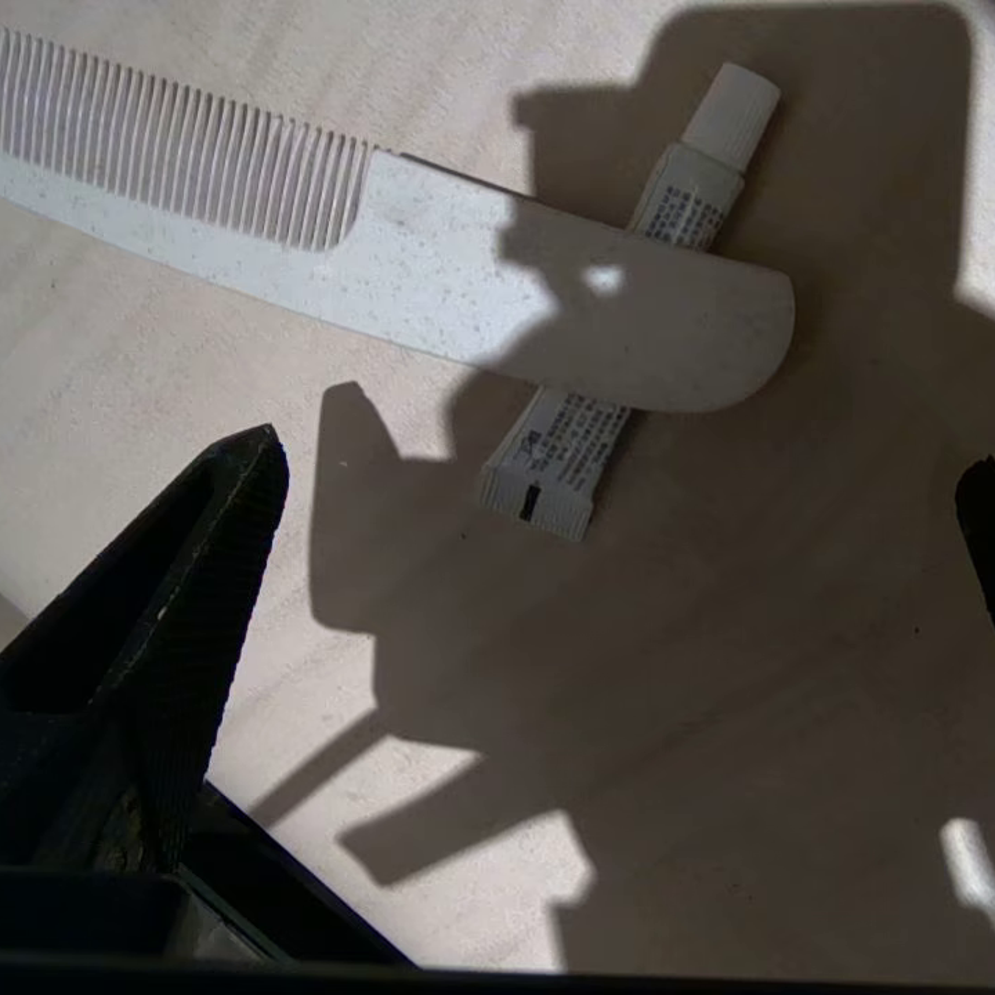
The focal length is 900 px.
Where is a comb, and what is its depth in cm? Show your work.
Location: (326, 235)
Edges: (274, 303), (330, 130)
Size in pixels = √((330 - 274)² + (303 - 130)²) = 182 px
Actual size ≈ 2.7 cm
Depth = focal length · actual size / size in pixels = 900 · 2.7 / 182 = 13.4 cm
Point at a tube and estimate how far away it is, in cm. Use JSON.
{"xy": [572, 440], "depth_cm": 13.6}
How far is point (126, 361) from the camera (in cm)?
15.2
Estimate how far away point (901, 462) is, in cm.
12.6
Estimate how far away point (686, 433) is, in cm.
13.2
